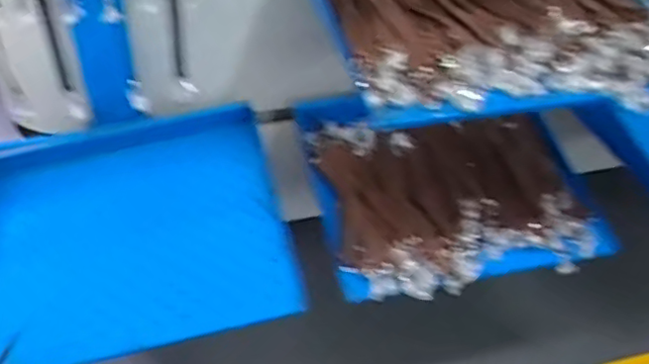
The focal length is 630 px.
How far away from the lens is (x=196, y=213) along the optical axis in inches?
50.55

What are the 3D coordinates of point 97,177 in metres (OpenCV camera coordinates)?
(-0.480, -0.010, 1.316)

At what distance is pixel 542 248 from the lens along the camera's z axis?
1323 mm

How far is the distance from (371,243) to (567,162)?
2.151ft

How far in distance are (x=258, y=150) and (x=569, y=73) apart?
637 mm

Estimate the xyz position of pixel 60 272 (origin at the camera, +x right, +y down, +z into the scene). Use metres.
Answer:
(-0.499, 0.171, 1.186)

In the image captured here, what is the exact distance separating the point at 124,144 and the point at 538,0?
887 mm

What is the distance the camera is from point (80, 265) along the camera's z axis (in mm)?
1205

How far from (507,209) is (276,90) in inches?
23.54

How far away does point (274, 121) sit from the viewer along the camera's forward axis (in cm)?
150.8

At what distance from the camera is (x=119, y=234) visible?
1259mm

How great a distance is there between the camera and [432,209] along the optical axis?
52.44 inches

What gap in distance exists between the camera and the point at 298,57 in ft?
4.682

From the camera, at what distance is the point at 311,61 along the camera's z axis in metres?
1.418

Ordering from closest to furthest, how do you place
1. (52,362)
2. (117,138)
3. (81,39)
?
(52,362), (81,39), (117,138)

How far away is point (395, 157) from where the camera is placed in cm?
140.9

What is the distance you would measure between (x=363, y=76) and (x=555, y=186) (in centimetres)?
65.5

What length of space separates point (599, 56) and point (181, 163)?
0.839 metres

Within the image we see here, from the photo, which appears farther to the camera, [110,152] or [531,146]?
[531,146]

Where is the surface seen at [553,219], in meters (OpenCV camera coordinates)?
(0.489, 0.078, 1.362)

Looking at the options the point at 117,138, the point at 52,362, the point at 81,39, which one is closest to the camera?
the point at 52,362

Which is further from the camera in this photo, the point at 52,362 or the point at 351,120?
the point at 351,120

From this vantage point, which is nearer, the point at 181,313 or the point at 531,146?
the point at 181,313
